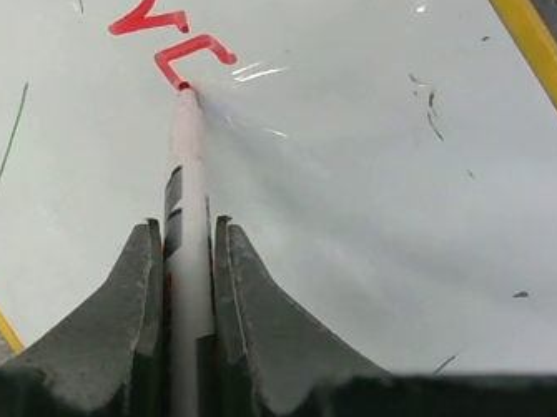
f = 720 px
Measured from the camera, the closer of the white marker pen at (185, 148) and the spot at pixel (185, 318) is the spot at pixel (185, 318).
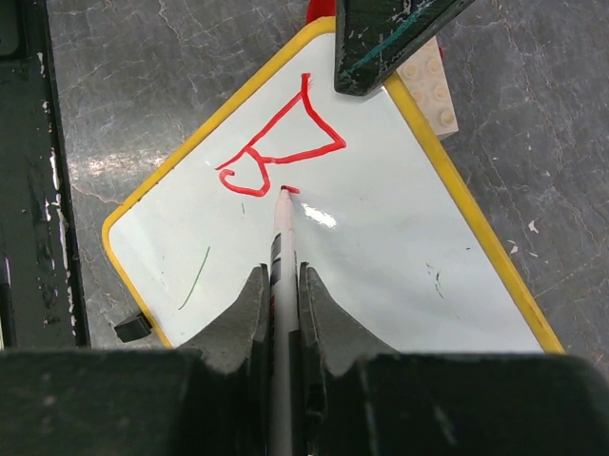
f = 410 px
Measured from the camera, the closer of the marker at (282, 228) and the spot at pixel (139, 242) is the marker at (282, 228).
